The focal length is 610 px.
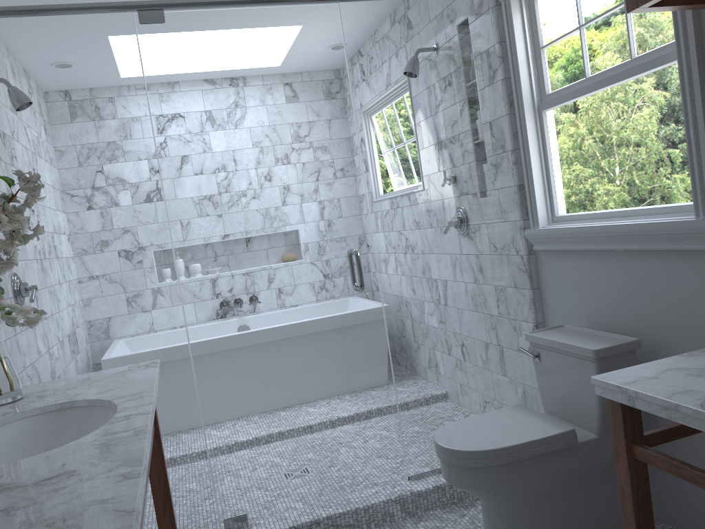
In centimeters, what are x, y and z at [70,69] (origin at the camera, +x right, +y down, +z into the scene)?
(-311, -215, 673)

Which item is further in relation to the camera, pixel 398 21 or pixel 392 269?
pixel 398 21

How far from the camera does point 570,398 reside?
228 cm

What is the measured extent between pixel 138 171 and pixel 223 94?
1.39 m

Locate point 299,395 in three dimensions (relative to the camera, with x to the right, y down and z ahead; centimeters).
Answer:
(-48, 118, 551)

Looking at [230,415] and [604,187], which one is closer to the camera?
[230,415]

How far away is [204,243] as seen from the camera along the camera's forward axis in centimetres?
653

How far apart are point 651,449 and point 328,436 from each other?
3.68 m

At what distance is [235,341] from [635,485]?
426cm

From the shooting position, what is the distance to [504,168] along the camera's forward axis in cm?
581

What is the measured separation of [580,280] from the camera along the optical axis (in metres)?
2.54

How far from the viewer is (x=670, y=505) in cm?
224

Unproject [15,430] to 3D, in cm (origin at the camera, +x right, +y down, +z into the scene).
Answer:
(-97, 48, 175)

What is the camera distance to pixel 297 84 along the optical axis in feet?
24.6

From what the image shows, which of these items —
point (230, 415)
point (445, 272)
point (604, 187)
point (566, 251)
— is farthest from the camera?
point (604, 187)

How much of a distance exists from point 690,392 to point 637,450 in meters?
0.25

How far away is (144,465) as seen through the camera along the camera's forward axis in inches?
46.7

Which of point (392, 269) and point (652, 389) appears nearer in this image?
point (652, 389)

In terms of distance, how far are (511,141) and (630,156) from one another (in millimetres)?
11631

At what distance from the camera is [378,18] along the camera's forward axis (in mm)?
7109

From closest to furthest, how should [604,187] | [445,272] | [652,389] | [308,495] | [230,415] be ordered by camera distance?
[652,389] → [308,495] → [230,415] → [445,272] → [604,187]

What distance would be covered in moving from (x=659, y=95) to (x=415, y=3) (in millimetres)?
8131

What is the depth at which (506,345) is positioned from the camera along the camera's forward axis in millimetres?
5327
